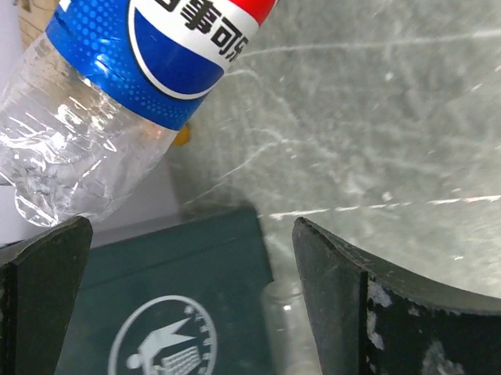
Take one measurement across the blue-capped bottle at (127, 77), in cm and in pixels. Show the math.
Physical span ≈ 5.8 cm
Edges: (51, 20), (186, 122)
Span in the image = √((186 − 51)² + (122 − 20)²) = 169 px
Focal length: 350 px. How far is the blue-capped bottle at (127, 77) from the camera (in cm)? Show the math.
Distance from the camera = focal length × physical span / span in the image = 350 × 5.8 / 169 = 12.0 cm
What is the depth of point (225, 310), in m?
0.449
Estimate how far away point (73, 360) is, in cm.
34.1
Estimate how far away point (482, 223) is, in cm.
27.6
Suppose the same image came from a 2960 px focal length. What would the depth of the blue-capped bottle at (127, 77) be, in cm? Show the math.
Distance from the camera = focal length × physical span / span in the image = 2960 × 5.8 / 169 = 101.6 cm
